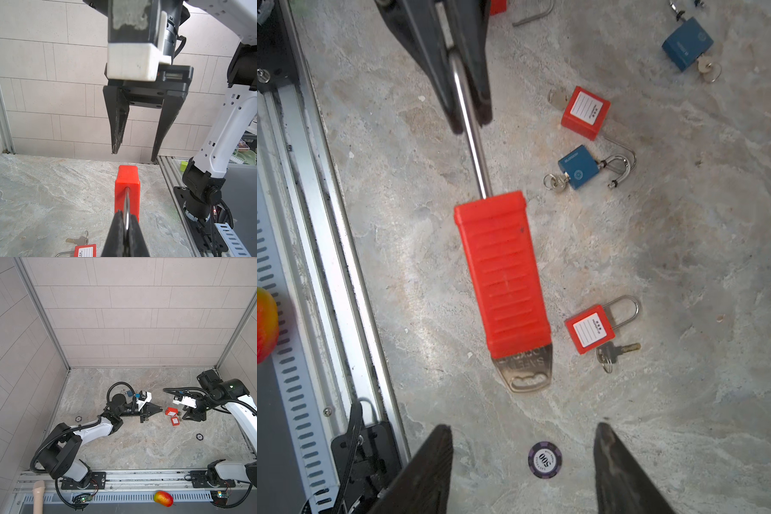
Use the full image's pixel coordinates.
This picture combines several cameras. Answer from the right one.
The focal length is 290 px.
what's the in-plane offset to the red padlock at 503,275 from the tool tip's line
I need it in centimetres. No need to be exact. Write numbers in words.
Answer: Left: zero centimetres / up: five centimetres
